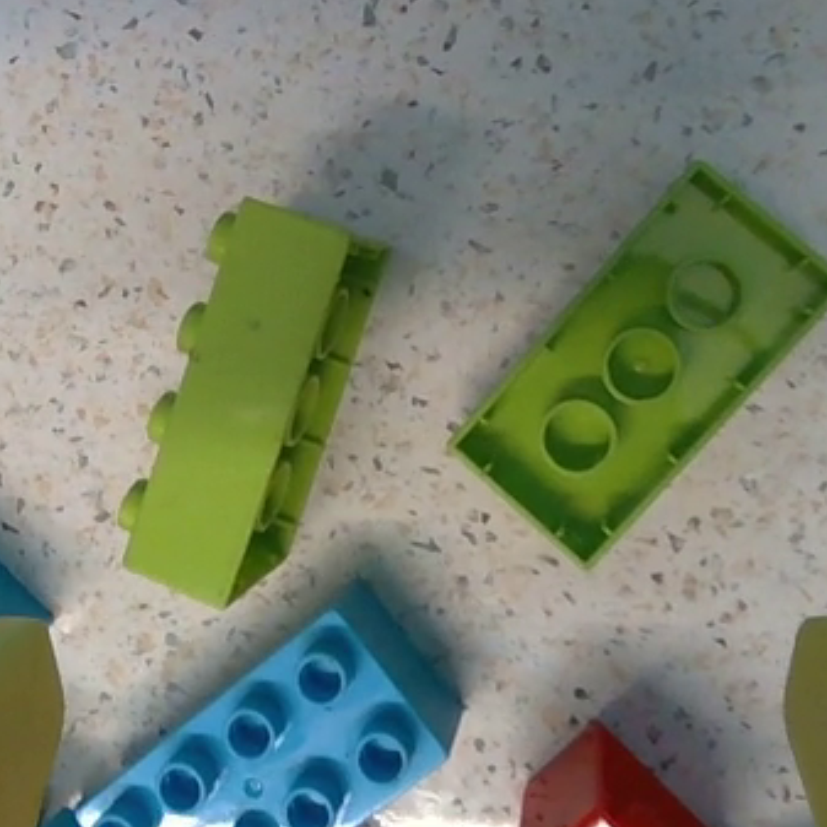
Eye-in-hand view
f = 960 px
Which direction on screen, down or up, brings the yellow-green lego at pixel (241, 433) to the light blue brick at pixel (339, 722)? down
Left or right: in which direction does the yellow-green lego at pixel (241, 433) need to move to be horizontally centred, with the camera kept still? right
